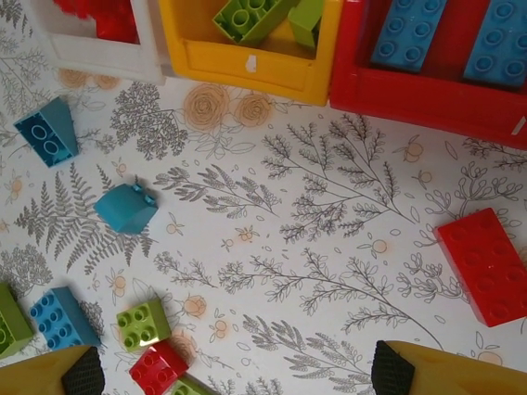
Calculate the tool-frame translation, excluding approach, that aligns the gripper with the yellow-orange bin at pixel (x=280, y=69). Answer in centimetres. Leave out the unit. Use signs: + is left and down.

[-3.2, -6.3]

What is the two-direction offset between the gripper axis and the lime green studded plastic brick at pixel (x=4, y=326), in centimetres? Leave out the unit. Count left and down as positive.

[20.9, 15.4]

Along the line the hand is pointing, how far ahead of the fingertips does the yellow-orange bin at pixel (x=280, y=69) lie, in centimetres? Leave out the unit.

18.6

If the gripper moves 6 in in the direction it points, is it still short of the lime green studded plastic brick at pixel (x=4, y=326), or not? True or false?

true

